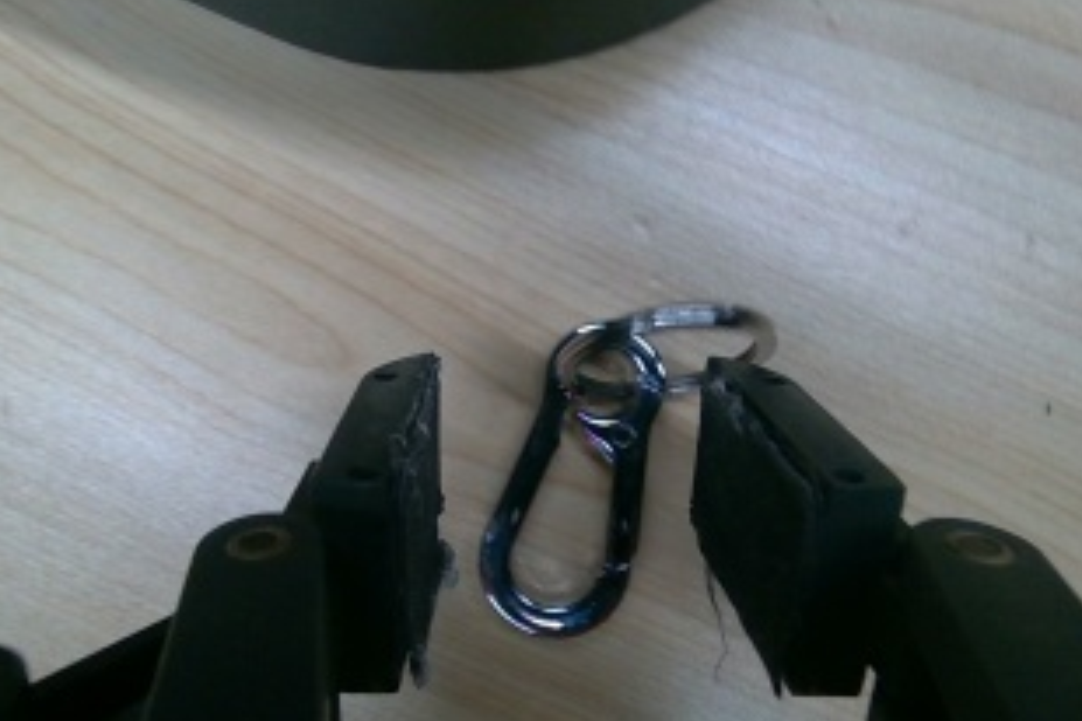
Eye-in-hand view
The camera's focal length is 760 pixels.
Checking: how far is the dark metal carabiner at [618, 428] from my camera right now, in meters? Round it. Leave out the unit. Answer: 0.12
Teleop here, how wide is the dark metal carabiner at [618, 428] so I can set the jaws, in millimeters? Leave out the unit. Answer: 20
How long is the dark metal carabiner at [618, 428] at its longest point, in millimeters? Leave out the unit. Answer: 50
